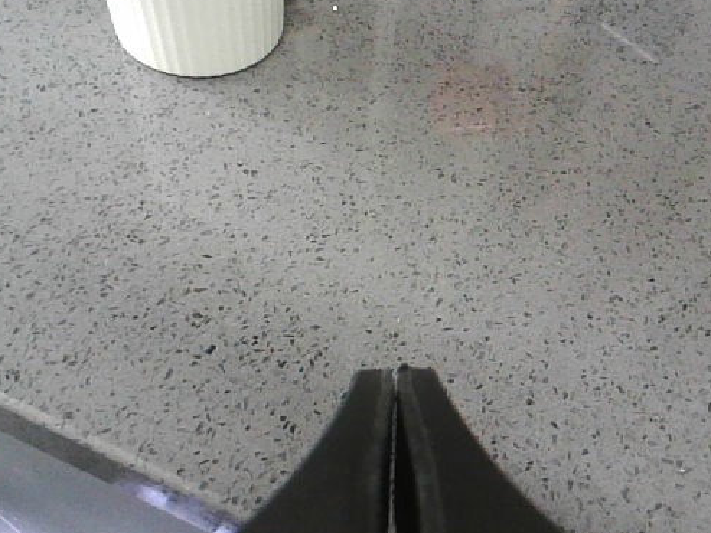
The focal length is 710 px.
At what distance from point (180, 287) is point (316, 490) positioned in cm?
18.0

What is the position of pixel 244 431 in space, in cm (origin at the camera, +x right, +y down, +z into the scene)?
(-3.4, 5.0, 22.0)

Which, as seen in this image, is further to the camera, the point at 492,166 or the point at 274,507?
the point at 492,166

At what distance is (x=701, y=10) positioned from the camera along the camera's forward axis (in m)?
0.37

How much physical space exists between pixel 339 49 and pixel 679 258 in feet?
0.57

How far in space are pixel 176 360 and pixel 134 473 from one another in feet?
0.12

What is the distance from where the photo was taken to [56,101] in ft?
0.97

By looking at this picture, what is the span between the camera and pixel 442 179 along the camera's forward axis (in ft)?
0.94

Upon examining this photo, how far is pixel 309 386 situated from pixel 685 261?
0.15 m

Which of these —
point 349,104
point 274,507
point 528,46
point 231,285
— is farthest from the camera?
point 528,46

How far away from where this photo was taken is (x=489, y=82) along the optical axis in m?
0.33

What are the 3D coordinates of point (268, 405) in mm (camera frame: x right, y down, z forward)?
(-27, 43, 225)

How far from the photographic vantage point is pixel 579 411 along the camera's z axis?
229mm

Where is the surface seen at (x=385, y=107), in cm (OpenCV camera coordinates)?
(1.3, -7.0, 31.0)

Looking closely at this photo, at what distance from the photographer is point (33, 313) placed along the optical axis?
24.0 cm

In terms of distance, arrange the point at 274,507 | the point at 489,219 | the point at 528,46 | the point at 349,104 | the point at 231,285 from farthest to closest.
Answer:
the point at 528,46
the point at 349,104
the point at 489,219
the point at 231,285
the point at 274,507

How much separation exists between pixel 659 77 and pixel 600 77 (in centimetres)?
3.0

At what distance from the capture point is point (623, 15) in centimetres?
36.2

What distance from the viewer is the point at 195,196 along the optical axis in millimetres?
273

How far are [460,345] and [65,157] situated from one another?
0.17m

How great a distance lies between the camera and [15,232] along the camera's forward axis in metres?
0.26

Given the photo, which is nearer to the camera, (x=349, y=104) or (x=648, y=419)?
(x=648, y=419)

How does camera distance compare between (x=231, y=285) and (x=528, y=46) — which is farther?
(x=528, y=46)
